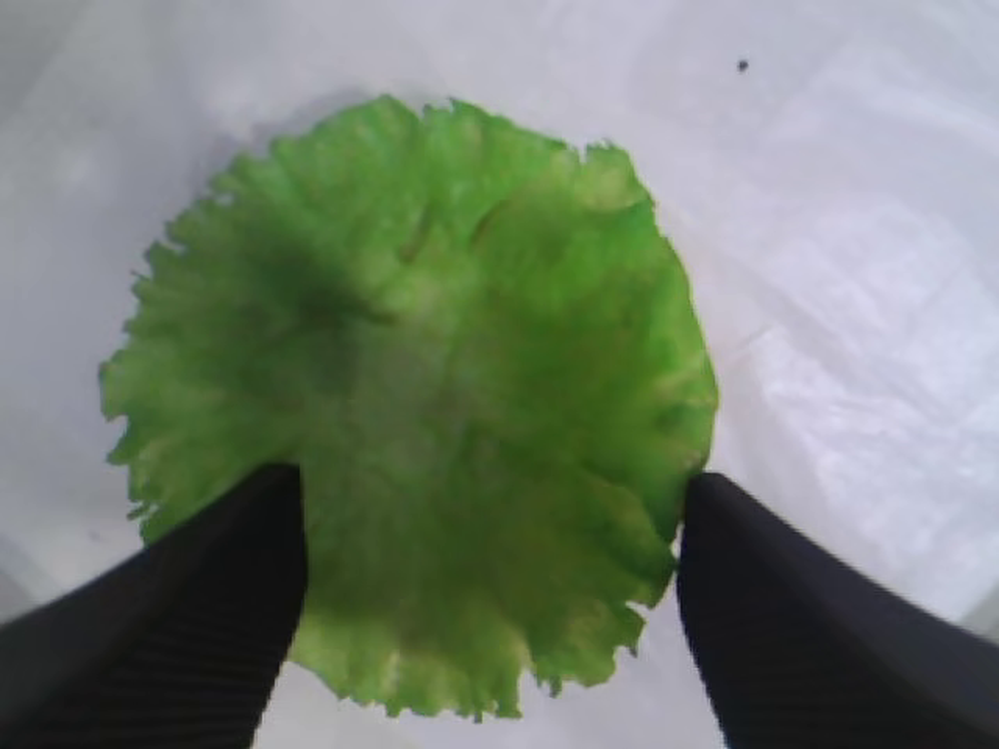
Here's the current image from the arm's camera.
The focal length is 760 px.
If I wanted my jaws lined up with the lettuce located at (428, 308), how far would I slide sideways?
Left by 13 mm
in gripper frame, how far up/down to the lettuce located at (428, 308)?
Up by 24 mm
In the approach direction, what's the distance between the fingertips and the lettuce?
Roughly 30 mm
